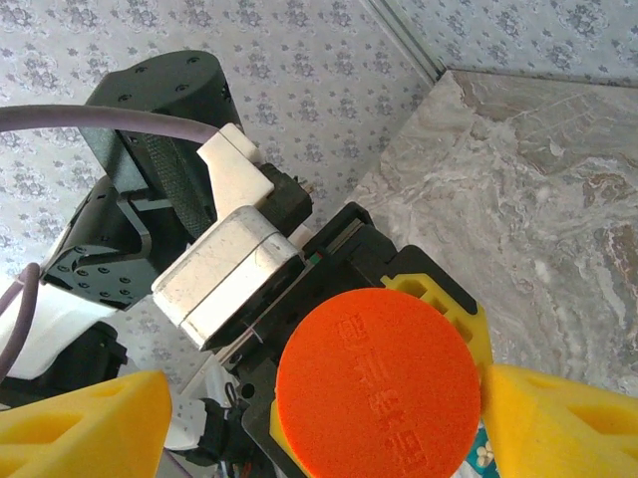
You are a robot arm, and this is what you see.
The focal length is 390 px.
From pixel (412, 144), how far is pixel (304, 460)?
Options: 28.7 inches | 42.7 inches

28.7 inches

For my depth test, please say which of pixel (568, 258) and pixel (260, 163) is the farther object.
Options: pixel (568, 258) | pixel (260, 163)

pixel (568, 258)

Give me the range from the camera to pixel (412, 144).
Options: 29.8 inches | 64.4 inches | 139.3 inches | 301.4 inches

29.8 inches

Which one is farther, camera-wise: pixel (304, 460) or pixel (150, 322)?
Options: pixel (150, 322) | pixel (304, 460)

pixel (150, 322)

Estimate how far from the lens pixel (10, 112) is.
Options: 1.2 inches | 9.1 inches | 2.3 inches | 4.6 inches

4.6 inches

